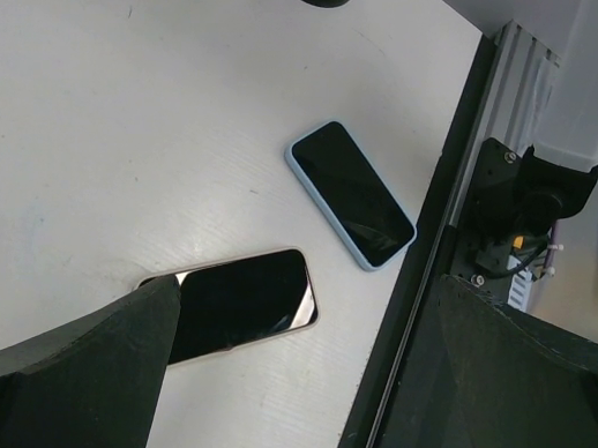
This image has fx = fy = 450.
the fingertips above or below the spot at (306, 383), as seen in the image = above
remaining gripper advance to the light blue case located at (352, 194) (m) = 0.232
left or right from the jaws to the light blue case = right
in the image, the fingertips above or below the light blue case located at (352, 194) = below
